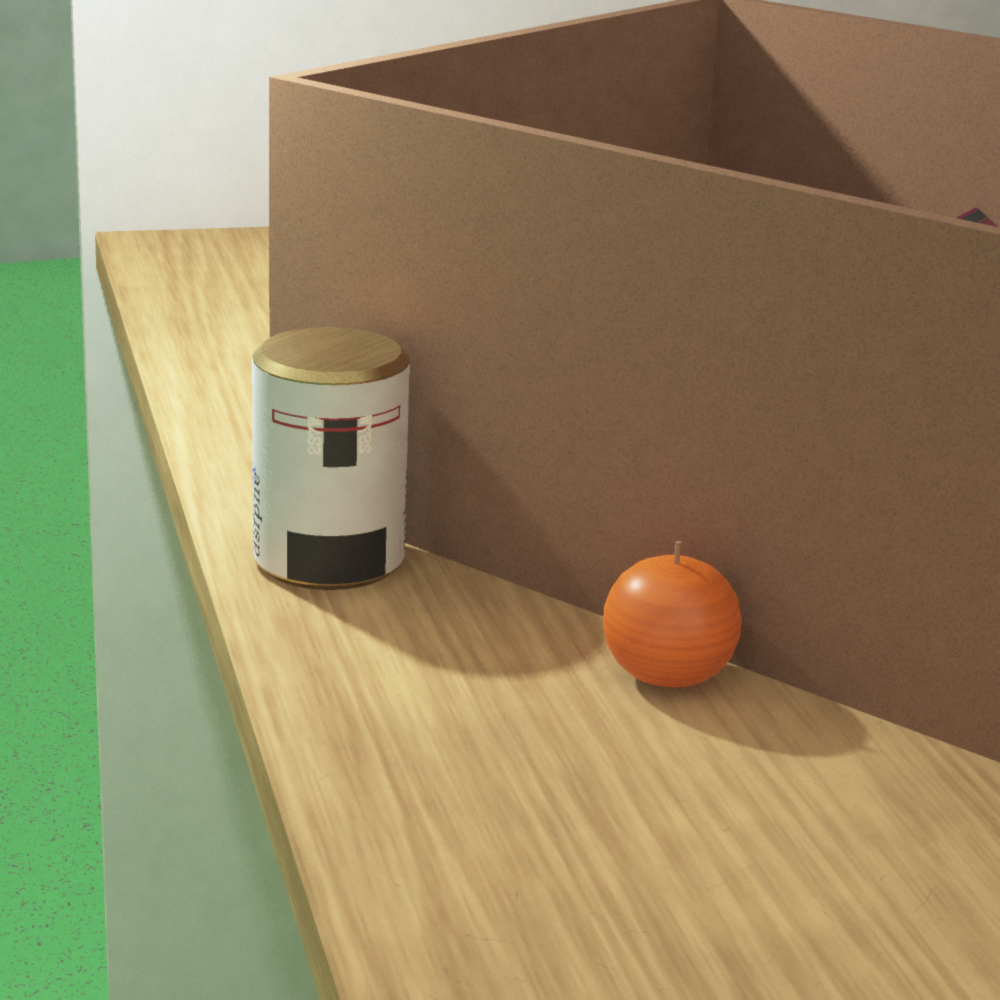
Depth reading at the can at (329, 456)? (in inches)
It's about 38.3 inches away.
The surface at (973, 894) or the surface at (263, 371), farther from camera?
That's the surface at (263, 371).
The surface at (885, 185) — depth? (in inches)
Its depth is about 50.1 inches.
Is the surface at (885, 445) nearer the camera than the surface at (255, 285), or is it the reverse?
The surface at (885, 445) is closer to the camera.
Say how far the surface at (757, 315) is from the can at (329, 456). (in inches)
approx 8.4 inches
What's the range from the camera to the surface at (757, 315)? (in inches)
Approximately 34.9 inches.
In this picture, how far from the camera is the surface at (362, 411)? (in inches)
Around 38.1 inches.
